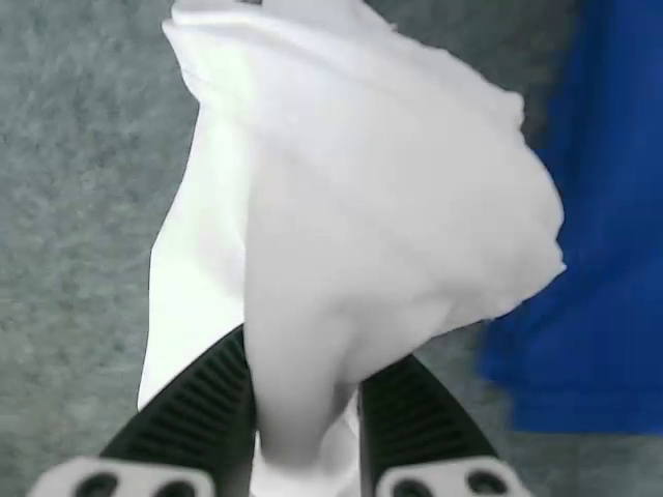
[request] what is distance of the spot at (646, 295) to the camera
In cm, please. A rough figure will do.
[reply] 17 cm
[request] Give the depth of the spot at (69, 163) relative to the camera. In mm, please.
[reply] 206 mm
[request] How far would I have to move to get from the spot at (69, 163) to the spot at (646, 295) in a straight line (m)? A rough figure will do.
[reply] 0.23 m
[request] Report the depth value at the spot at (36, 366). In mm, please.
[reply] 236 mm
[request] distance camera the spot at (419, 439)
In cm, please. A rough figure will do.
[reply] 9 cm
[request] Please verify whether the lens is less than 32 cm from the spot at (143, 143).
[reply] yes
